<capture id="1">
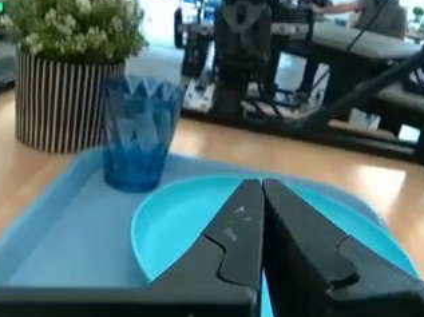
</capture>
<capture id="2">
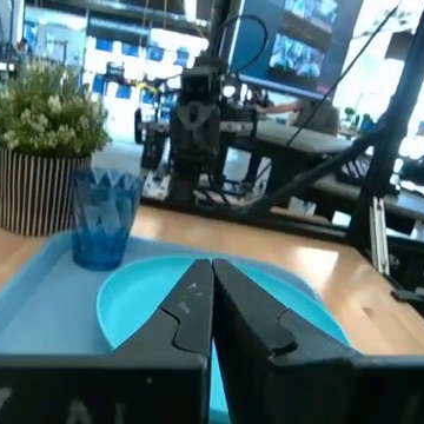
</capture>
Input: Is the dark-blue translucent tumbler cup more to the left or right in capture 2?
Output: left
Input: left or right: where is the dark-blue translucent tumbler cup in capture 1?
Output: left
